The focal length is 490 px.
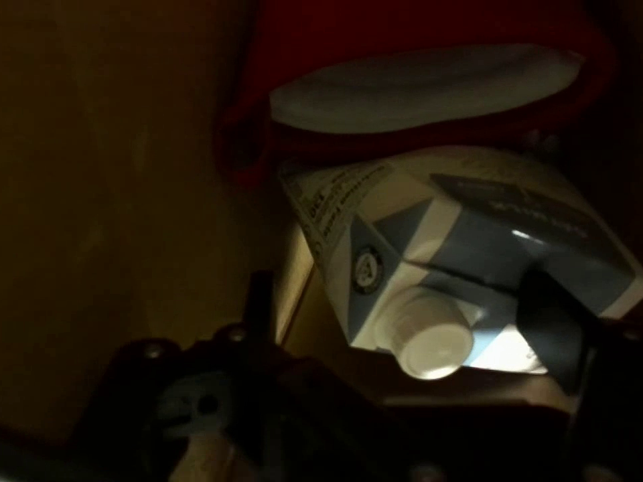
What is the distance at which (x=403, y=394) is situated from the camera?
0.217 m

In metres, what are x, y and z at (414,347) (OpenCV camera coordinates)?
(0.029, 0.034, 0.155)

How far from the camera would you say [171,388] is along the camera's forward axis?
4.11 inches

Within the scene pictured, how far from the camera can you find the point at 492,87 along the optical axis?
21.2 centimetres

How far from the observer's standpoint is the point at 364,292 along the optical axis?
0.553 feet

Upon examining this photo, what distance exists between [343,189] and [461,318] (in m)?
0.072

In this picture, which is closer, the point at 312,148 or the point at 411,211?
the point at 411,211

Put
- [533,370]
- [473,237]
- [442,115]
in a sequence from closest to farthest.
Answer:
[473,237]
[533,370]
[442,115]

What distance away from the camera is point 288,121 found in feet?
0.721

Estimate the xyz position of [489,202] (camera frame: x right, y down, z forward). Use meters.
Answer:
(0.053, -0.012, 0.159)

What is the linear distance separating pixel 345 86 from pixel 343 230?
0.246 ft

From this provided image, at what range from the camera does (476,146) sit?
212 millimetres

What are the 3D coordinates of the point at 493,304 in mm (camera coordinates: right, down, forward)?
(56, 21, 162)

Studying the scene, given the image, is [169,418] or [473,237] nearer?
[169,418]

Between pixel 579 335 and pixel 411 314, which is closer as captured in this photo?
pixel 579 335

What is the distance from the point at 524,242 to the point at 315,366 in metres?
0.090

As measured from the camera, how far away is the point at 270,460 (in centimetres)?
10.2

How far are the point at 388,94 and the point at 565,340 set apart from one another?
0.429 feet

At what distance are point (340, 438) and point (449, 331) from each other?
0.270 feet

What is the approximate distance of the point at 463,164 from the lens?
18.6 centimetres

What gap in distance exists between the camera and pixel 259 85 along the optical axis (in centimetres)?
19.3

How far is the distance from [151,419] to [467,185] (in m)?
0.123

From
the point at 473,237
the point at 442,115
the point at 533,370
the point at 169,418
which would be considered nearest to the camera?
the point at 169,418
